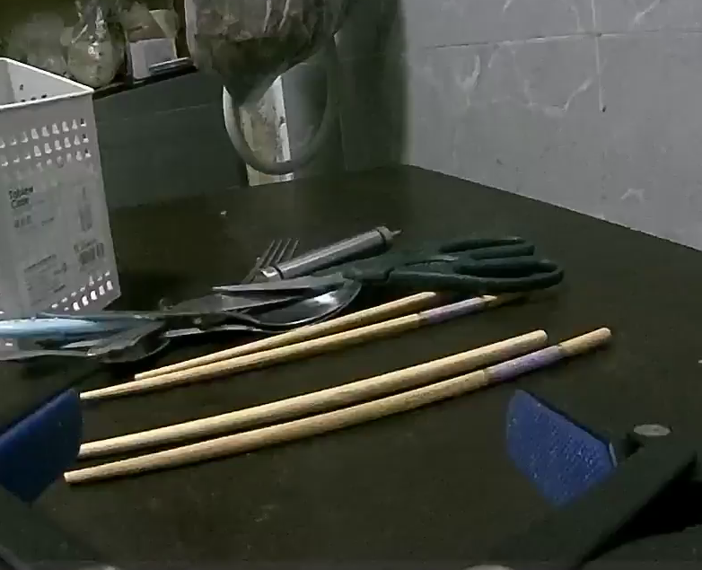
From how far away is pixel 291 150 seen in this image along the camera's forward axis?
101.8cm

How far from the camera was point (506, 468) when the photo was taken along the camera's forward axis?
8.74 inches

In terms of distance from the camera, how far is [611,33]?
443 millimetres

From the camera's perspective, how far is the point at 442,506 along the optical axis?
207 mm

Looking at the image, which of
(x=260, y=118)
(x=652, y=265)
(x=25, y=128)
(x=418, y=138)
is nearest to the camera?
(x=25, y=128)

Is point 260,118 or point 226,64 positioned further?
point 260,118

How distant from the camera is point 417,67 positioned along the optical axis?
75.4cm

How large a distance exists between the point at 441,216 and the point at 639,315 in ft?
0.837

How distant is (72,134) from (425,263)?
21.9cm

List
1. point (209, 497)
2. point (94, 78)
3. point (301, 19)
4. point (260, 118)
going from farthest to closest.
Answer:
point (94, 78) > point (260, 118) > point (301, 19) > point (209, 497)

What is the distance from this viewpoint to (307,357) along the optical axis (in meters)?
0.325

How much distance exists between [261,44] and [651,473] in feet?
2.310

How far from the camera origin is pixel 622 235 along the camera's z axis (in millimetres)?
455

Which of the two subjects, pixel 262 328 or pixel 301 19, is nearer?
pixel 262 328

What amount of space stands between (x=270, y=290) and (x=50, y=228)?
0.129 metres

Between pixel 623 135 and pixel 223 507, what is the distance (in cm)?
39.6

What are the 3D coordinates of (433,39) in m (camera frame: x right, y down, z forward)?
(0.094, -0.268, 0.698)

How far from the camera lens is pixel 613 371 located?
0.276 metres

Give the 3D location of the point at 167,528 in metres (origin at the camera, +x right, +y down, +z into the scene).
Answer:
(-0.060, 0.083, 0.207)

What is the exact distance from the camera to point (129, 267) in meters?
0.503

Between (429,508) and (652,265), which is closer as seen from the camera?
(429,508)

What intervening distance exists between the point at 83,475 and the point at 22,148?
186 millimetres

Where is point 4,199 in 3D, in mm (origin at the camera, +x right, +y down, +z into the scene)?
(-182, -43, 316)
